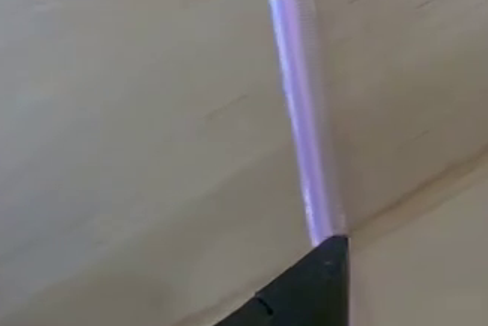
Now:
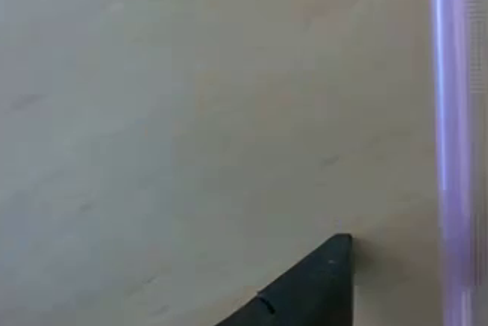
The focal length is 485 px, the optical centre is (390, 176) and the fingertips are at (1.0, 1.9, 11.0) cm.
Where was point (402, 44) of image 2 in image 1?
[251, 19]
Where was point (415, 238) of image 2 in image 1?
[280, 174]
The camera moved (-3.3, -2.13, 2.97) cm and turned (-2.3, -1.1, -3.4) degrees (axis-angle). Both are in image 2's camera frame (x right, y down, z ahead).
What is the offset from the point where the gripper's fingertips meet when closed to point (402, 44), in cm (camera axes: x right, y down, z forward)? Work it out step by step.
Match in image 1: (251, 19)
Lens distortion: small
Corrected for the turn = (251, 19) rotated by (2.3, 1.1, 3.4) degrees = (269, -10)
Parallax in x = 269 - 402 = -133 px
Pixels from centre = 269 - 390 = -121 px
Depth = (focal length × move right - pixels from centre × move ahead) / parallax = (485 × (-3.3) - (-121) × 2.97) / (-133) = (-1600.5 - (-359.37)) / (-133) = -1241.13 / (-133) = 9.3 cm
Right of the camera = (x - centre x) × depth / focal length = (402 - 390) × 9.3 / 485 = 0.2 cm
Down from the camera = (y - centre y) × depth / focal length = (44 - 176) × 9.3 / 485 = -2.5 cm
Offset = (right, down, depth) - fingertips = (0.2, -2.5, 9.3) - (1.0, 1.9, 11.0) = (-0.8, -4.4, -1.7) cm
Is that point where the fingertips would close? no
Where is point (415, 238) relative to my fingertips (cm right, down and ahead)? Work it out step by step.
Match in image 1: (280, 174)
Lens distortion: small
Corrected for the turn = (280, 174) rotated by (2.3, 1.1, 3.4) degrees = (291, 148)
Parallax in x = 291 - 415 = -124 px
Pixels from centre = 291 - 390 = -99 px
Depth = (focal length × move right - pixels from centre × move ahead) / parallax = (485 × (-3.3) - (-99) × 2.97) / (-124) = (-1600.5 - (-294.03)) / (-124) = -1306.47 / (-124) = 10.5 cm
Right of the camera = (x - centre x) × depth / focal length = (415 - 390) × 10.5 / 485 = 0.5 cm
Down from the camera = (y - centre y) × depth / focal length = (238 - 176) × 10.5 / 485 = 1.3 cm
Offset = (right, down, depth) - fingertips = (0.5, 1.3, 10.5) - (1.0, 1.9, 11.0) = (-0.5, -0.6, -0.5) cm
Is that point where the fingertips would close? yes
